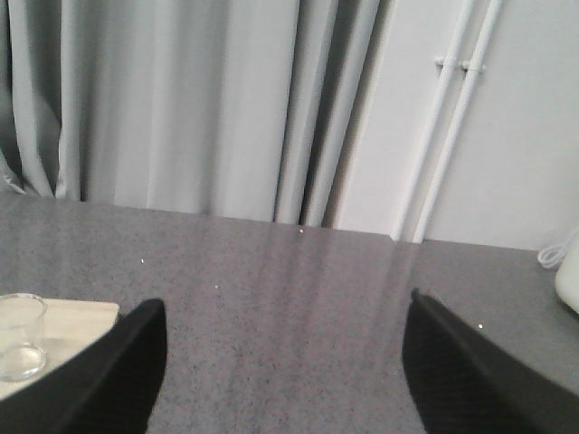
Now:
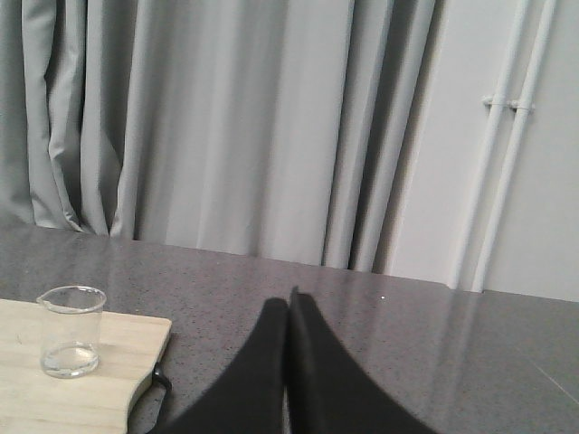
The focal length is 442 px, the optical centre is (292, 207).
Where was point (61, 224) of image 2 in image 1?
[3, 187]
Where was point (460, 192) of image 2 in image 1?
[407, 149]
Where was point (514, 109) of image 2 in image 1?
[465, 70]
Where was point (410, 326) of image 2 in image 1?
[350, 288]
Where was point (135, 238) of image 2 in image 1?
[82, 198]
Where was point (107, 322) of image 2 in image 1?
[52, 312]
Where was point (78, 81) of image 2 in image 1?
[3, 39]
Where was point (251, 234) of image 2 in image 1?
[203, 193]
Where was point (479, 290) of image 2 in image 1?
[419, 241]
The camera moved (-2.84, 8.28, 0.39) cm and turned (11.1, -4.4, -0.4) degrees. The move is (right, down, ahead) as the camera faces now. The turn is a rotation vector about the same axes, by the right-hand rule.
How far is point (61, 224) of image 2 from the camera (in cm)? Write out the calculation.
Same point in image 1: (3, 187)
Lens distortion: small
Corrected for the turn = (3, 187) rotated by (-11.1, 4.4, 0.4) degrees = (47, 270)
Disparity in y = 270 - 224 = 46 px
Pixels from centre = 270 - 207 = 63 px
Depth = (focal length × move down - pixels from centre × move ahead) / disparity = (442 × 8.28 - 63 × 0.39) / 46 = (3659.76 - 24.57) / 46 = 3635.19 / 46 = 79.0 cm
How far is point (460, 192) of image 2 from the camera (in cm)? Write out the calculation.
Same point in image 1: (407, 149)
Lens distortion: small
Corrected for the turn = (407, 149) rotated by (-11.1, 4.4, 0.4) degrees = (443, 236)
Disparity in y = 236 - 192 = 44 px
Pixels from centre = 236 - 207 = 29 px
Depth = (focal length × move down - pixels from centre × move ahead) / disparity = (442 × 8.28 - 29 × 0.39) / 44 = (3659.76 - 11.31) / 44 = 3648.45 / 44 = 82.9 cm
